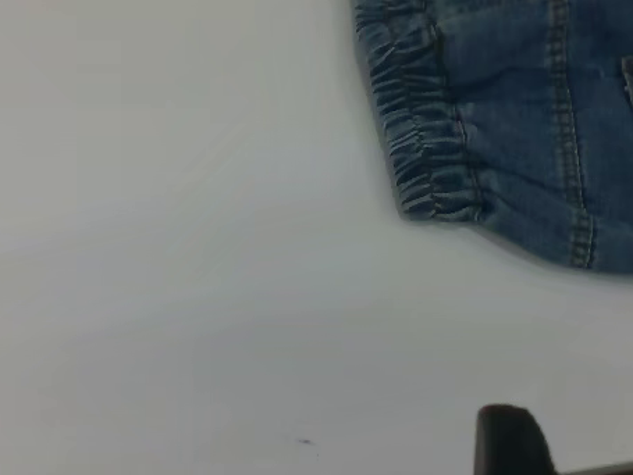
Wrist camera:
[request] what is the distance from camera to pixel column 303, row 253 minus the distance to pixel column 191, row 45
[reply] -76 millimetres
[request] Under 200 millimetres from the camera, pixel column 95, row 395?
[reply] Nope
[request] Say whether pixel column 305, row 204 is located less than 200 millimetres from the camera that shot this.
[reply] Nope
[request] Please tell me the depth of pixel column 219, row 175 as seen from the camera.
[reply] 476 millimetres
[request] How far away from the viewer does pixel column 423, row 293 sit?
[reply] 430 millimetres
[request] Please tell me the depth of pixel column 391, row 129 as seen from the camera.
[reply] 461 millimetres
